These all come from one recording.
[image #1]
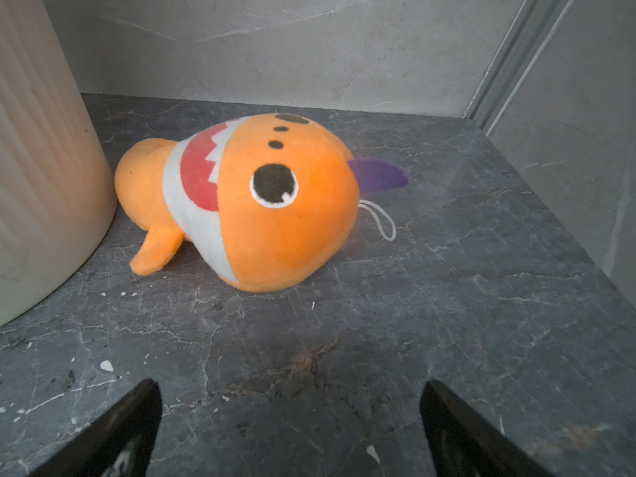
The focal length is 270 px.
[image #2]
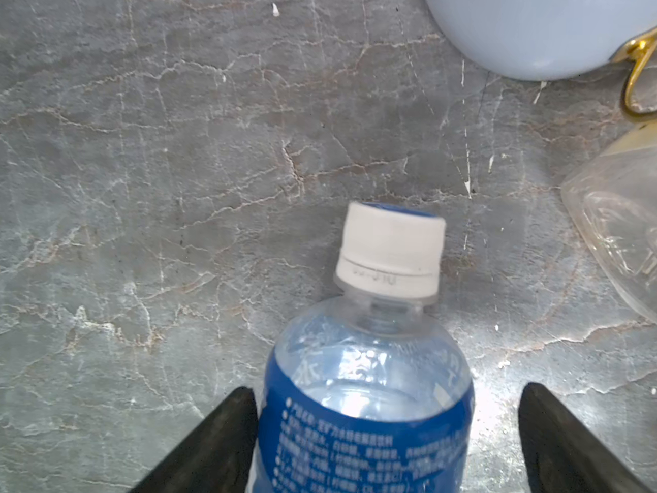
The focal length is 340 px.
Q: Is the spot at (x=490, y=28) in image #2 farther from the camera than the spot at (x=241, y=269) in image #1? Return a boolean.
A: false
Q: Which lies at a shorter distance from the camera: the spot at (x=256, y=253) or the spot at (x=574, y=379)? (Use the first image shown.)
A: the spot at (x=256, y=253)
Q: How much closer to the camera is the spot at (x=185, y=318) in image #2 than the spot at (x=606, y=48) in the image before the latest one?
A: 0.155 m
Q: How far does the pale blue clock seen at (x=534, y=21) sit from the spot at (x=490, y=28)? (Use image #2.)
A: 0.013 m
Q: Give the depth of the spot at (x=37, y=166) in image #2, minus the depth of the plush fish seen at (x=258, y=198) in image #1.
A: 0.034 m
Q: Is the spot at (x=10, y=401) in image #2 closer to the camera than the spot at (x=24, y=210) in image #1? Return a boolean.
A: false
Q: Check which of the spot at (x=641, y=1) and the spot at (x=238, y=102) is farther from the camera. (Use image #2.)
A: the spot at (x=238, y=102)
